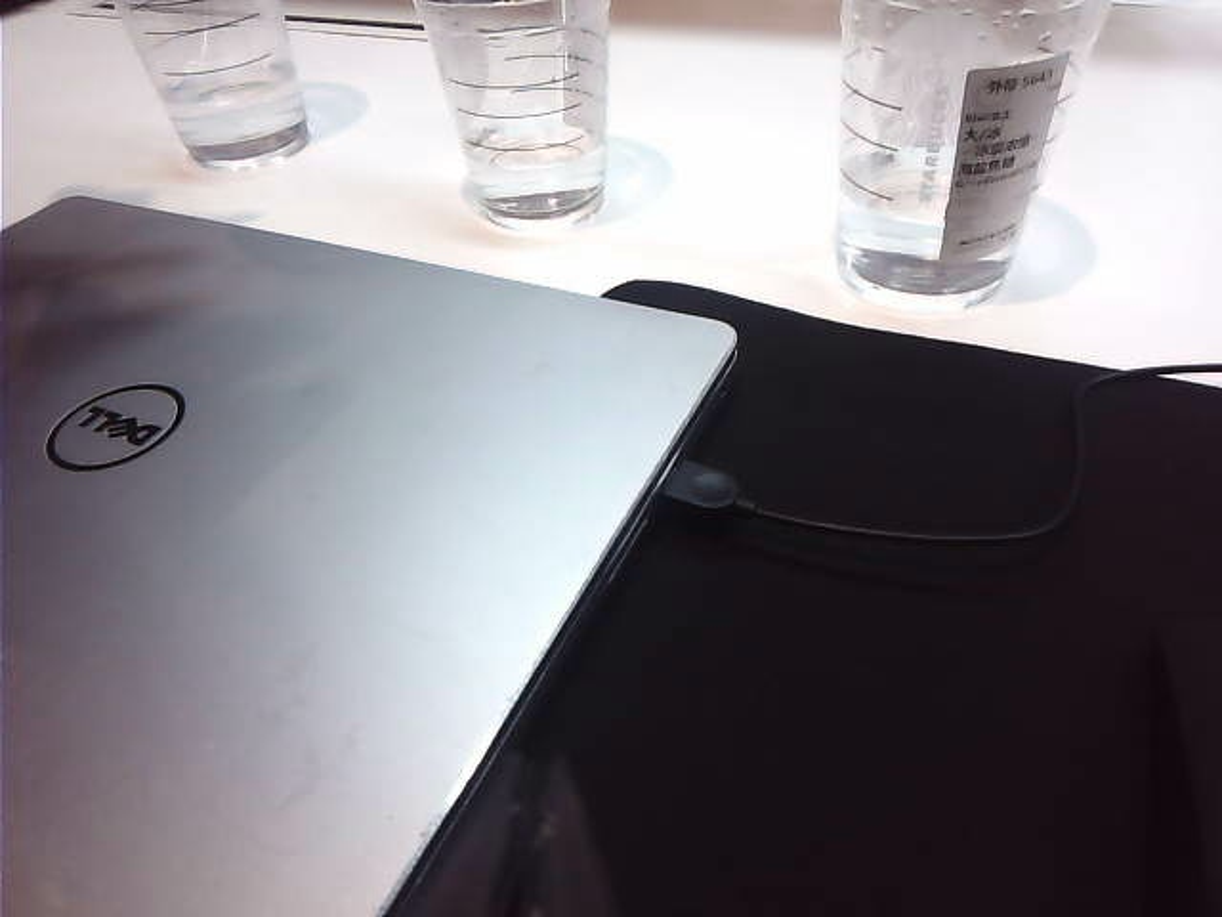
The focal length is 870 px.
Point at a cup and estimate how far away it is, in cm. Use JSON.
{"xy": [218, 62], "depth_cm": 42.1}
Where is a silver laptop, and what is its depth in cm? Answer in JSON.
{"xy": [325, 486], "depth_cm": 23.9}
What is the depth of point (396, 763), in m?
0.178
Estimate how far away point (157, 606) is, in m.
0.212
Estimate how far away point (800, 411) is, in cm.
27.5
